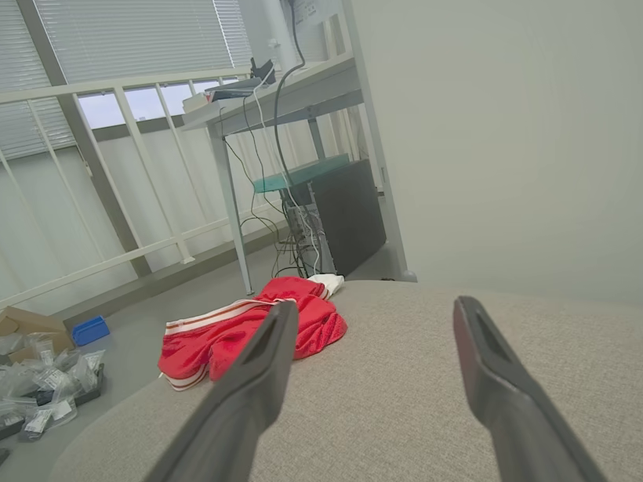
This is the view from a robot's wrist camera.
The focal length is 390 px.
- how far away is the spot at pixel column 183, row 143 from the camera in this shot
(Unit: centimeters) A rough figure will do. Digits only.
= 257
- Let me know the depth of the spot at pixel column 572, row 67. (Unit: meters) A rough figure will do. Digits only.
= 0.55
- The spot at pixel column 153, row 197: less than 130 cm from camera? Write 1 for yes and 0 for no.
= 0
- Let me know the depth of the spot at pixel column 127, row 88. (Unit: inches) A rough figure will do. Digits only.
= 91
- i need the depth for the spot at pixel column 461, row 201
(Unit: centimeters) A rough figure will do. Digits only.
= 77
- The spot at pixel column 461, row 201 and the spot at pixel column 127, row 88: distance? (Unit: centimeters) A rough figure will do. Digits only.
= 216
